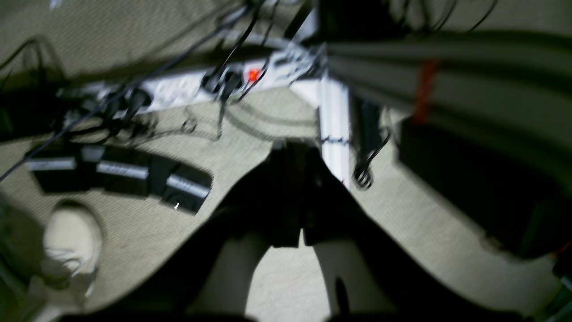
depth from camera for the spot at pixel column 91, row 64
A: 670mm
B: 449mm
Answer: B: 449mm
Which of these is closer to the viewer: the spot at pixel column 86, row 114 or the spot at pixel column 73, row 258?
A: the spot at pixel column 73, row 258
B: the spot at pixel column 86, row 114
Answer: B: the spot at pixel column 86, row 114
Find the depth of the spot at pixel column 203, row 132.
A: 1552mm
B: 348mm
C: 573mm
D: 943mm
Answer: C: 573mm
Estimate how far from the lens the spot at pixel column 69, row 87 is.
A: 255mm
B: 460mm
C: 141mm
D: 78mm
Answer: B: 460mm
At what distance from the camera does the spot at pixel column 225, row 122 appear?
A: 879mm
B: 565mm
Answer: B: 565mm
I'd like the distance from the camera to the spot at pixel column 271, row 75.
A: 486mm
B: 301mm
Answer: A: 486mm
